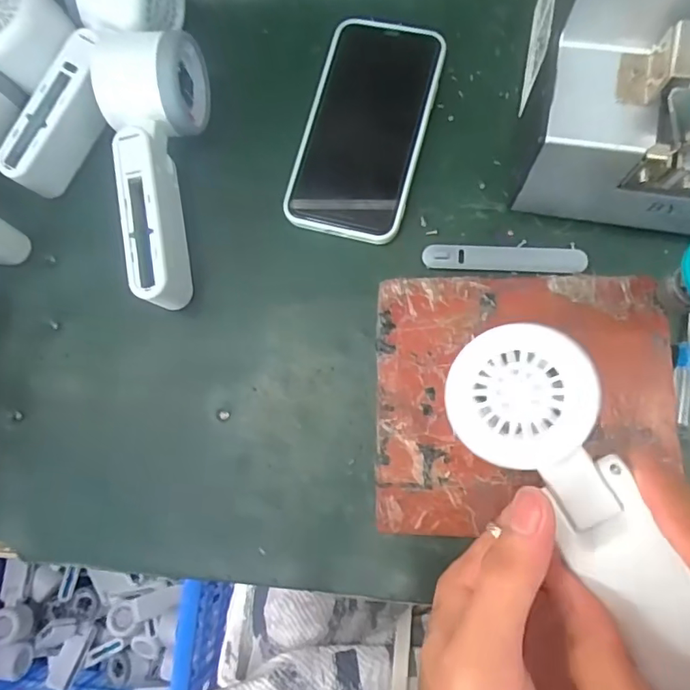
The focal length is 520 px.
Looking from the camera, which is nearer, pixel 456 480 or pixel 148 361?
pixel 456 480

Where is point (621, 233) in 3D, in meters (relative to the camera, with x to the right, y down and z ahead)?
(0.164, -0.066, 0.307)

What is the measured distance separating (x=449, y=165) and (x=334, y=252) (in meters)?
0.092

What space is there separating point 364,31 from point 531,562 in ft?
1.081

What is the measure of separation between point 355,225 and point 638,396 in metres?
0.181

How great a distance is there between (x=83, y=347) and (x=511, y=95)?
1.039 ft

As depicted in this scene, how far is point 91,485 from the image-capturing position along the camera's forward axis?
0.297 m

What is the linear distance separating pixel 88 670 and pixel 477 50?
1.093 m

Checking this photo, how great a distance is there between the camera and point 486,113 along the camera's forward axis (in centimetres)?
33.4

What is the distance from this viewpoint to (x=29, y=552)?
29.0cm

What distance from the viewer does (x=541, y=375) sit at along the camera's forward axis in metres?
0.203

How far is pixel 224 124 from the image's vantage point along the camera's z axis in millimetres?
339

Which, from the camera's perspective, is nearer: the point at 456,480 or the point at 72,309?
the point at 456,480

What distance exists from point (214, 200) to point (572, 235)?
222mm

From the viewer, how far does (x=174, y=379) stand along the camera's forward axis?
1.032 feet

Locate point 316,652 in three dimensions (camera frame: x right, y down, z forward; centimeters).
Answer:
(-2.2, 24.0, 40.5)

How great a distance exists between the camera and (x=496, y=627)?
178 millimetres

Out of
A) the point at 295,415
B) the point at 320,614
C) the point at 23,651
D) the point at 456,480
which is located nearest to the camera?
the point at 456,480

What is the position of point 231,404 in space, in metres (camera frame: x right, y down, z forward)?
(-0.068, 0.036, 0.311)

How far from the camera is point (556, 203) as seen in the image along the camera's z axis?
298 mm

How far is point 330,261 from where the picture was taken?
1.040 feet

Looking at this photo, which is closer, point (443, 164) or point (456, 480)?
point (456, 480)

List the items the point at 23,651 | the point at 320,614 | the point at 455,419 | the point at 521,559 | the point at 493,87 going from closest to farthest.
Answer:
the point at 521,559 → the point at 455,419 → the point at 493,87 → the point at 320,614 → the point at 23,651
